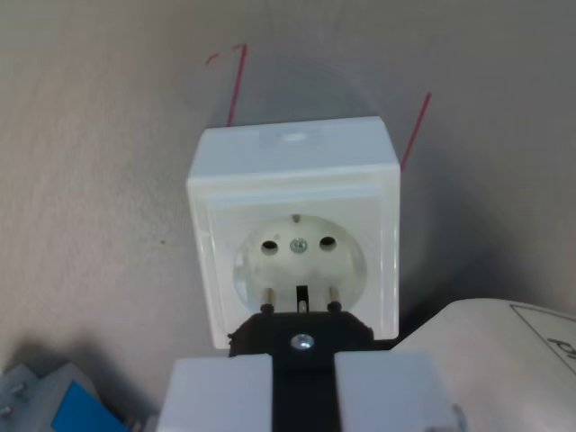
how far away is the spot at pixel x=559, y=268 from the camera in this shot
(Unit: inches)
Approx. 8.7in.
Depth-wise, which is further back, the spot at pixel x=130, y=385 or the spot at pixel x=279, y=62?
The spot at pixel x=130, y=385.
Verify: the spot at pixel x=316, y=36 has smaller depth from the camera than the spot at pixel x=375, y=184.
No.
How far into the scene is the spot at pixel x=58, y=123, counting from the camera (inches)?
Approx. 7.6in.
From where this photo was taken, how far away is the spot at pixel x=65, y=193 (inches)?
Approx. 8.1in.
